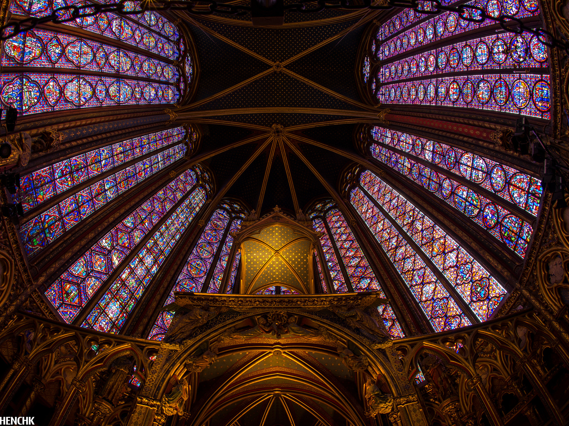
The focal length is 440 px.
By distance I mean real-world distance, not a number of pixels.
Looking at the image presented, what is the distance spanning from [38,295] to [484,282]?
11168mm

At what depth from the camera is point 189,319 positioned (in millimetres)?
9089

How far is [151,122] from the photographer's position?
15.0 meters

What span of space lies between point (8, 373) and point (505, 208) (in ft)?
38.1

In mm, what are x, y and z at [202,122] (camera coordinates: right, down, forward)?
(-3222, -3584, 17258)

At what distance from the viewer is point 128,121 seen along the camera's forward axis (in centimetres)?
1386

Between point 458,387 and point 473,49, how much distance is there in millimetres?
9314

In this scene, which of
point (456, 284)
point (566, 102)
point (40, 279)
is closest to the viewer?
point (566, 102)

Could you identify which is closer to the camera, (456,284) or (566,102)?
(566,102)

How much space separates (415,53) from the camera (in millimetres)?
15221

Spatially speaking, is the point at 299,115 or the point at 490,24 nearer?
the point at 490,24

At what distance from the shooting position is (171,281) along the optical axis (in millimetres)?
14791

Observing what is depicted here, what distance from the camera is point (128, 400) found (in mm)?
10408

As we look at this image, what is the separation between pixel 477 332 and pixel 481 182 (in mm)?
5354

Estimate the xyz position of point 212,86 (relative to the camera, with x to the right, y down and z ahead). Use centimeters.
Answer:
(-305, -537, 1862)

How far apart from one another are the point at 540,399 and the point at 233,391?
6705 millimetres

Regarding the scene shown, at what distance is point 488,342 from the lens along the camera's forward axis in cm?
891

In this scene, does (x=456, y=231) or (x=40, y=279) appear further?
(x=456, y=231)

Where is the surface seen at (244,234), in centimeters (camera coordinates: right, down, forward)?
(-111, 60, 1228)

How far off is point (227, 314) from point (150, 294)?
5682 mm

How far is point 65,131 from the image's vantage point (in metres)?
11.2

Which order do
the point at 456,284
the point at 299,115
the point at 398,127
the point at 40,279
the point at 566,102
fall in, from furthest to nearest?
1. the point at 299,115
2. the point at 398,127
3. the point at 456,284
4. the point at 40,279
5. the point at 566,102

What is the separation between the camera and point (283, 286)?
11.6 m
